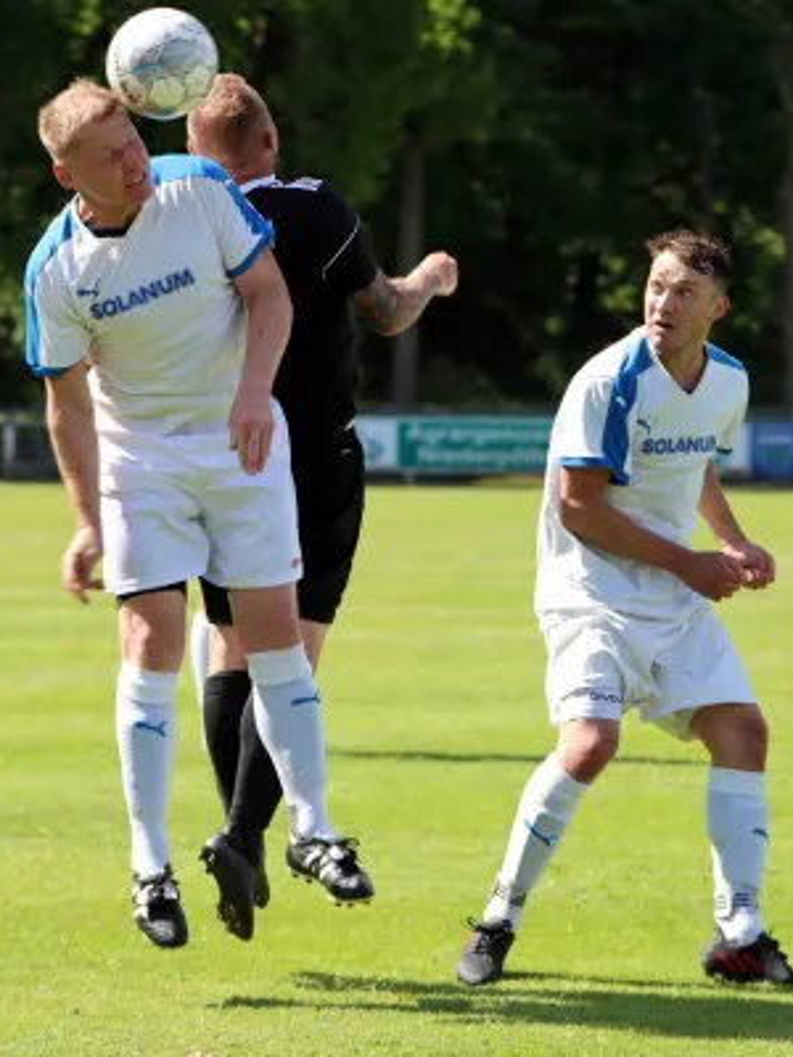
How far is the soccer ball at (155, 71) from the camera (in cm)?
1635.9
